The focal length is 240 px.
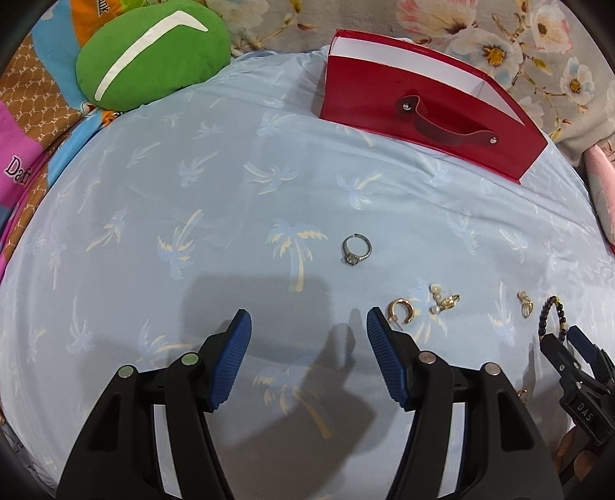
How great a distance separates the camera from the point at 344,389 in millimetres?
116

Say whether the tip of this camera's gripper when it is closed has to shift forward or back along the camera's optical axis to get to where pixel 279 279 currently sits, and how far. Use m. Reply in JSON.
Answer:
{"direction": "forward", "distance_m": 0.019}

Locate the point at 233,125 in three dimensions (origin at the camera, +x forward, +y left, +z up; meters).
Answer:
(0.247, 0.088, 0.149)

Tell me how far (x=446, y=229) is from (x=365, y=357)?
130 millimetres

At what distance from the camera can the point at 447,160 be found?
218 millimetres

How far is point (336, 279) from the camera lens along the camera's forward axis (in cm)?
15.2

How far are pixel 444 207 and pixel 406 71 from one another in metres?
0.15

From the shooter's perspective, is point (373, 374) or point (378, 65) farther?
point (378, 65)

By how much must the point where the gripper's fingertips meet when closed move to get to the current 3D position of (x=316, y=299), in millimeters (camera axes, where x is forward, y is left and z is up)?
(14, -6, 4)

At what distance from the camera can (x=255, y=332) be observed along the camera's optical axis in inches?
5.16

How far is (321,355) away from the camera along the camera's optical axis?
126mm

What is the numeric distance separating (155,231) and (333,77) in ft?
0.76

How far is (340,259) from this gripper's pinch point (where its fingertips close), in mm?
46

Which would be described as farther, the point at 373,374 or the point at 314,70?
the point at 314,70

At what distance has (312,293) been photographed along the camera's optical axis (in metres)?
0.15

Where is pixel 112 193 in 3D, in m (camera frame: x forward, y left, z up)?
(0.186, 0.211, 0.061)

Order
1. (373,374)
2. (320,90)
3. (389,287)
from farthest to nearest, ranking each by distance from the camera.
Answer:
(320,90) > (389,287) > (373,374)

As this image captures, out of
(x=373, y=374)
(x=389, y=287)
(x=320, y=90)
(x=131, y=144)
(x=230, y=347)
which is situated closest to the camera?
(x=230, y=347)

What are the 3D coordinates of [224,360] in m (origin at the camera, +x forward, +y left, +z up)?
(0.079, 0.032, -0.042)

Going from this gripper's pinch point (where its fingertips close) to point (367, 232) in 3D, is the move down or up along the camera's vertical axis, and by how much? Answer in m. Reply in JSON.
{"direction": "up", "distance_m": 0.048}

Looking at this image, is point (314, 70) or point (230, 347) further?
point (314, 70)

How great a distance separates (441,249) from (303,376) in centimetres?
14.0

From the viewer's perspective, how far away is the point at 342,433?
0.10 metres

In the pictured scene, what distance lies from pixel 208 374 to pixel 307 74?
433mm

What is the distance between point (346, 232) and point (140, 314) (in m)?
0.16

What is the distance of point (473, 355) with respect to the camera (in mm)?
124

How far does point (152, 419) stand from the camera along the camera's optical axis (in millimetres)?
55
